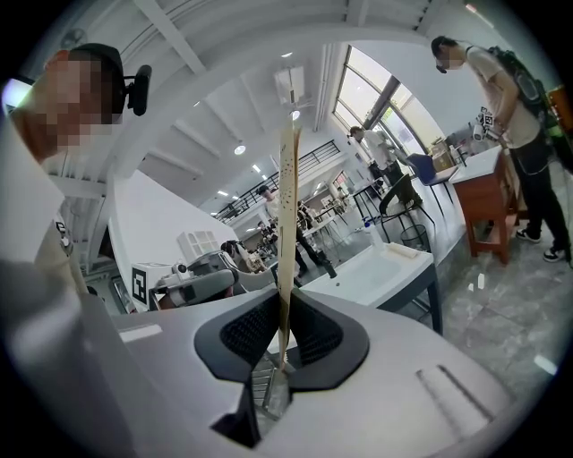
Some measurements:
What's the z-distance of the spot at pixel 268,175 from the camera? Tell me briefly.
The depth is 23 feet.
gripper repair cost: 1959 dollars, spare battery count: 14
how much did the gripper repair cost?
the gripper repair cost 1959 dollars.
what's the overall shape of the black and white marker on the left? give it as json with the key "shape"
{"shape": "square"}
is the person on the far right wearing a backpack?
yes, they are
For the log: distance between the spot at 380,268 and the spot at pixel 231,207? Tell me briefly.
The distance is about 24 feet.
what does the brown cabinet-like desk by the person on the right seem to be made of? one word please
wood
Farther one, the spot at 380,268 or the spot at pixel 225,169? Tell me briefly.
The spot at pixel 225,169 is the farther one.
